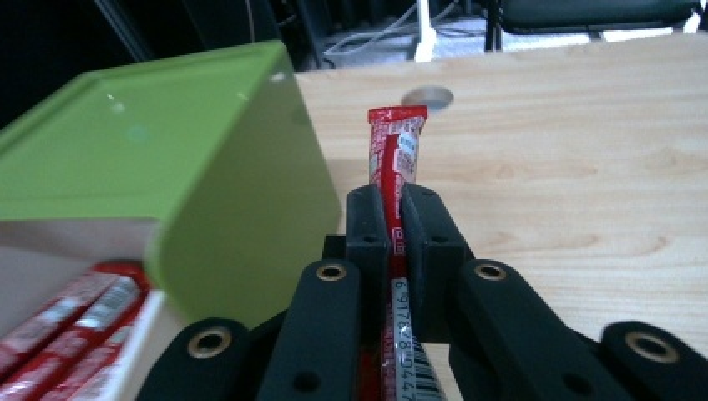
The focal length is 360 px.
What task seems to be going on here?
A gripper seems to be moving a slim packet into or out of a box.
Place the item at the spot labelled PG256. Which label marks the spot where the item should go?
The item should go to the spot labelled PG256.
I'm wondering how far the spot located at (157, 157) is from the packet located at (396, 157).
As the crow flies, the packet located at (396, 157) to the spot located at (157, 157) is 3.5 inches.
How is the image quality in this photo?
Slightly soft and grainy, but readable.
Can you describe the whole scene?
A black gripper holds a slim red packet upright over a light wooden table. To the left is an open-fronted green box with more red packets inside. Part of a dark chair and some cables can be seen beyond the table.
